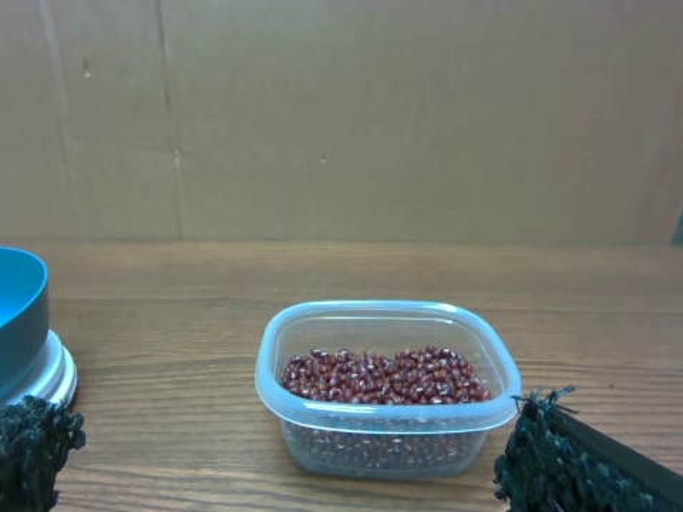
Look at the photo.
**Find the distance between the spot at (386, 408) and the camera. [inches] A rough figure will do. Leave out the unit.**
10

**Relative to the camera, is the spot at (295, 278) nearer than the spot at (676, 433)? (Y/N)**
N

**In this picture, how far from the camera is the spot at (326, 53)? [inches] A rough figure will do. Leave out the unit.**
21

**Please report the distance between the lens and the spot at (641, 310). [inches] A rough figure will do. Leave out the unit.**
20

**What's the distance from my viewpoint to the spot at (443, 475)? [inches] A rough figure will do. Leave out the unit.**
12

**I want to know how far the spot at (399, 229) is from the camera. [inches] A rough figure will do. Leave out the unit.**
25

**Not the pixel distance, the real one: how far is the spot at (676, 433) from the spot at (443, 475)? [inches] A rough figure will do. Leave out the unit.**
7

